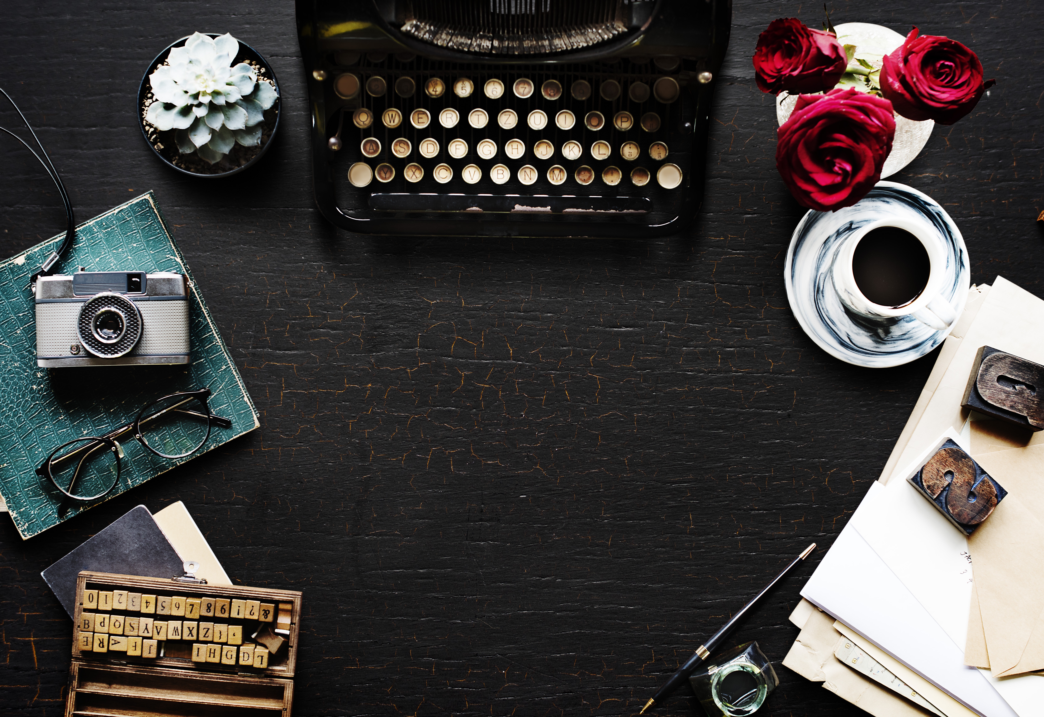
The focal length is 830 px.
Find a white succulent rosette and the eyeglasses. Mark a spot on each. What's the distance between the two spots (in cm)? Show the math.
White succulent rosette: at (209, 97), depth ~ 56.5 cm
Eyeglasses: at (149, 430), depth ~ 58.9 cm
Gap across the image ~ 23.6 cm
Depth gap = 58.9 - 56.5 = 2.4 cm
Total distance = sqrt(gap across the image**2 + depth gap**2) = sqrt(23.6**2 + 2.4**2) = 23.7 cm
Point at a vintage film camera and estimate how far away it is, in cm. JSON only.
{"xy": [112, 318], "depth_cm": 56.9}
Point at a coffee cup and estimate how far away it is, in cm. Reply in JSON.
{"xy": [894, 272], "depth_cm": 59.4}
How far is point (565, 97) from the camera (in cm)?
58.5
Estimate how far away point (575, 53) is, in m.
0.549
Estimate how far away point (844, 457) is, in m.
0.602
